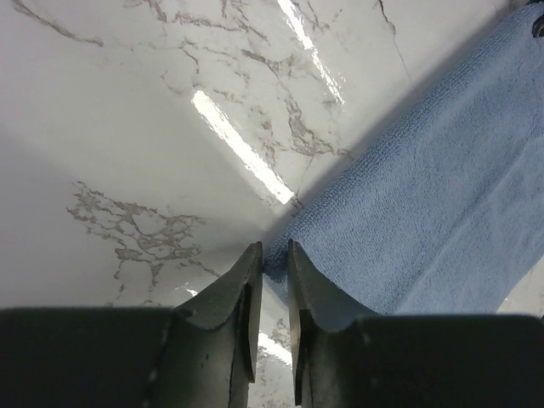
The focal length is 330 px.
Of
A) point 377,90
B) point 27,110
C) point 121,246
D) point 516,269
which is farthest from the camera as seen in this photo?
point 516,269

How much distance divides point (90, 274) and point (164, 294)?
30 millimetres

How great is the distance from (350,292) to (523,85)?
185mm

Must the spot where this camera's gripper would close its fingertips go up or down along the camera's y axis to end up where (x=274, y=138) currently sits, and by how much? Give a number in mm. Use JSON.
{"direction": "up", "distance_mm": 48}

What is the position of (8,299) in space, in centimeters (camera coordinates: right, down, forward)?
(-8.9, 3.1, 10.9)

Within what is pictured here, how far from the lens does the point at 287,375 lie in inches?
7.54

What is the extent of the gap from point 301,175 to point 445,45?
0.119 meters

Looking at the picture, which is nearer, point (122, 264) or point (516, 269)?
point (122, 264)

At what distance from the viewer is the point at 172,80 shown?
0.388 feet

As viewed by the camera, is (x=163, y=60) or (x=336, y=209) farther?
(x=336, y=209)

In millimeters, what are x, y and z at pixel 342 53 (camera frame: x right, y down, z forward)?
(31, -70, 153)

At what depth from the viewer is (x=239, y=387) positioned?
0.227ft

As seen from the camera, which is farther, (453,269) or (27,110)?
(453,269)

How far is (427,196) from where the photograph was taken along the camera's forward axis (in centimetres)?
20.4

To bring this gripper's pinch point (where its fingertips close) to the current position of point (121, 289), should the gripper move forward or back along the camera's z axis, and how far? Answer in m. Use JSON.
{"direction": "back", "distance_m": 0.021}

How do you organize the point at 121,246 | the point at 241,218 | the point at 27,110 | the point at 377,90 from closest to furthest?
the point at 27,110
the point at 121,246
the point at 241,218
the point at 377,90

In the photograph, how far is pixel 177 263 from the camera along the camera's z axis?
0.452ft

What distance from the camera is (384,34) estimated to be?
0.536ft

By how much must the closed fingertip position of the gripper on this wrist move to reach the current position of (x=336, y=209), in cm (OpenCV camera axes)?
(3.1, -1.6, 1.7)

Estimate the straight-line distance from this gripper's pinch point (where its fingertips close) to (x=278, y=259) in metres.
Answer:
0.010

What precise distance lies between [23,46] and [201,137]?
5.9 centimetres

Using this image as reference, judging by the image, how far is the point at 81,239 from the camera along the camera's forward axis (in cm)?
11.6

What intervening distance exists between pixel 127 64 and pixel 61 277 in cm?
7.7

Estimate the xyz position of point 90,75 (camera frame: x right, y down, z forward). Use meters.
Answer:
(-0.059, -0.041, 0.105)

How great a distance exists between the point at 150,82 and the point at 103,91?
0.016 meters

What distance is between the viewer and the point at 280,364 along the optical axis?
186 mm

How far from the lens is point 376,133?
0.179 m
